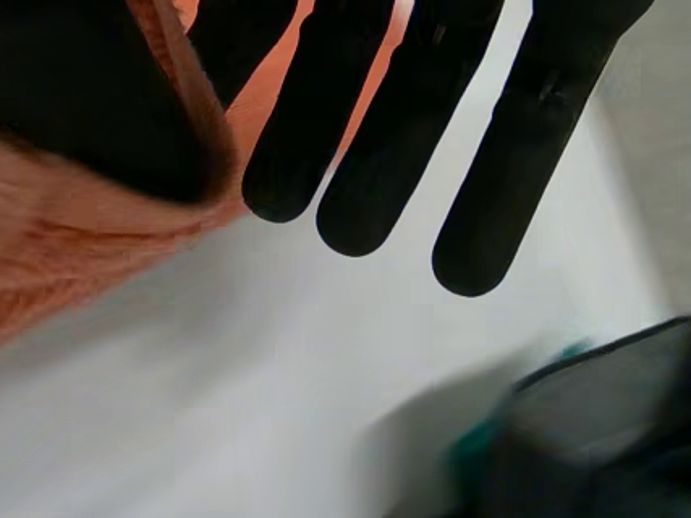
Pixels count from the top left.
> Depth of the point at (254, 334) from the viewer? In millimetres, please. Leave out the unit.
237
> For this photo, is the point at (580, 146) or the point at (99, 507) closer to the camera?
point at (99, 507)
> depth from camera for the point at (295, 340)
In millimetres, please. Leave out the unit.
252
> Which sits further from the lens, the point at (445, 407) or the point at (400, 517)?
point at (445, 407)
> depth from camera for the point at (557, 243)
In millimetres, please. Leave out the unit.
474
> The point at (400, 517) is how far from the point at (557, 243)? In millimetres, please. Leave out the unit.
266
